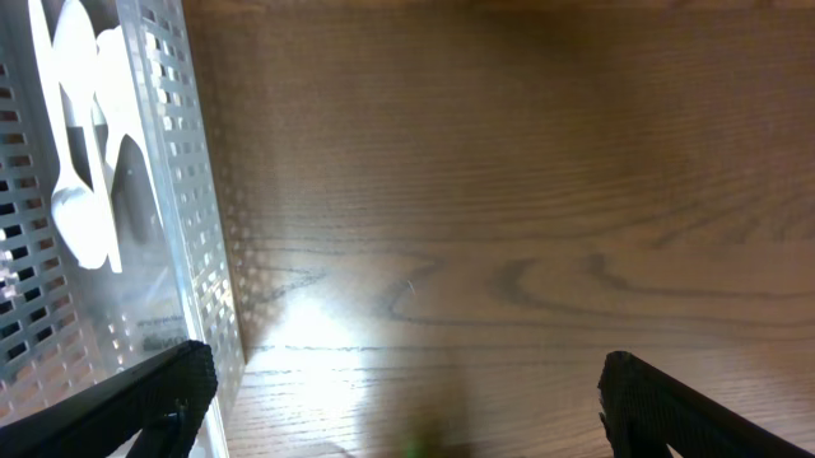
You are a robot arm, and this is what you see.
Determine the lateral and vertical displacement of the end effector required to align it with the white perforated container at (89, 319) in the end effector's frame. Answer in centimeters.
left: 22.4 centimeters and down: 11.0 centimeters
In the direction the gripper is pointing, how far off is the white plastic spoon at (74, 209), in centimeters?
17.2 centimeters
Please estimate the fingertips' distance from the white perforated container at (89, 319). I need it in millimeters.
299 millimeters
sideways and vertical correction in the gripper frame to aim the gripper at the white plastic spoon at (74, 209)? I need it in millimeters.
left: 214 millimeters and down: 28 millimeters
